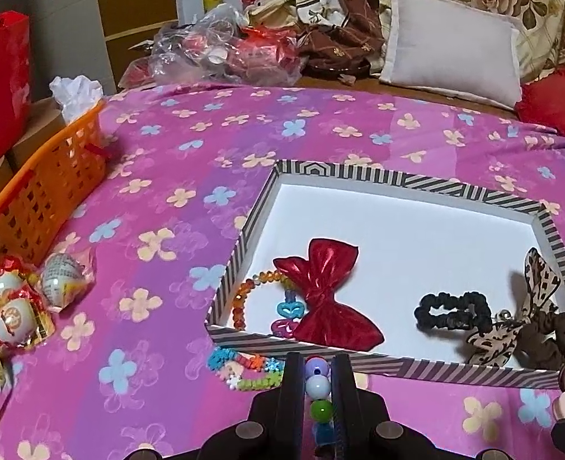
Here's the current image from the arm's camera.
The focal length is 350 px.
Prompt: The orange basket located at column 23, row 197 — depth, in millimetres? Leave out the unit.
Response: 321

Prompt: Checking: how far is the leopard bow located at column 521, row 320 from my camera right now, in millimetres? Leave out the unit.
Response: 234

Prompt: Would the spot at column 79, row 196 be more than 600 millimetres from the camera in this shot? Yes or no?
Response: No

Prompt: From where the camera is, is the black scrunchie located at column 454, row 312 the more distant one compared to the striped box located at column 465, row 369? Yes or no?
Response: Yes

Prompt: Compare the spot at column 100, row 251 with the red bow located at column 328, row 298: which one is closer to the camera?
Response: red bow located at column 328, row 298

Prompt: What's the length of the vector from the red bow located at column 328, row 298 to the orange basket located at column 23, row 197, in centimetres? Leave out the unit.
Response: 36.1

